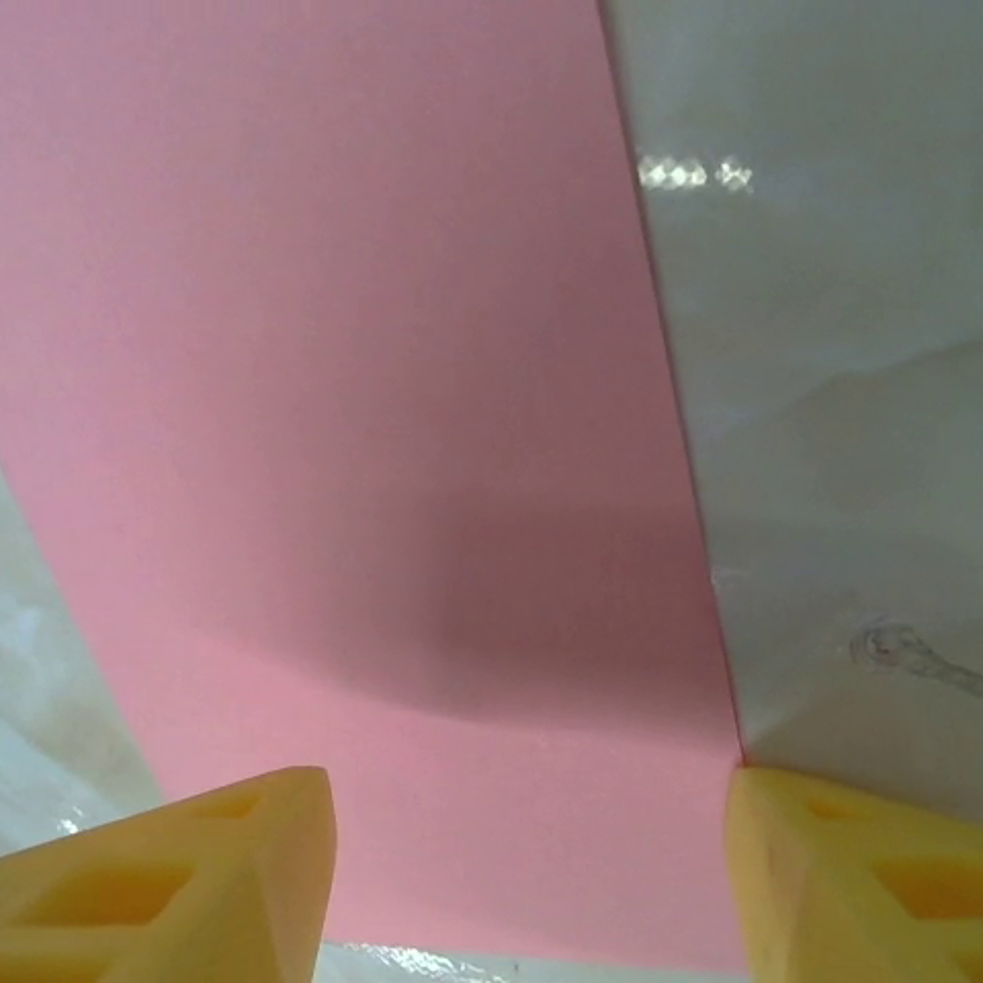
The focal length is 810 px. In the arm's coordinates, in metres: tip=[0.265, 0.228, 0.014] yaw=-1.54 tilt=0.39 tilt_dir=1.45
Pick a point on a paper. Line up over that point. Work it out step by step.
Paper: pixel (345, 388)
Going straight down, the gripper lands at: (554, 768)
Offset right in the image ≈ -0.025 m
Offset up in the image ≈ 0.046 m
Image right, in the arm's axes = (cos(yaw), sin(yaw)) = (cos(-1.54), sin(-1.54)) = (0.031, -1.000)
Image up, in the arm's axes = (-sin(yaw), cos(yaw)) = (1.000, 0.031)
Move = offset right * image right + offset up * image up = -0.025 * (0.031, -1.000) + 0.046 * (1.000, 0.031) = (0.045, 0.026) m
Goal = tip + move = (0.265, 0.228) + (0.045, 0.026) = (0.310, 0.254) m
Length of the move = sqrt(0.045^2 + 0.026^2) = 0.052 m
Lined up before the move (within 0.02 m)? 0.052 >= 0.02, so no
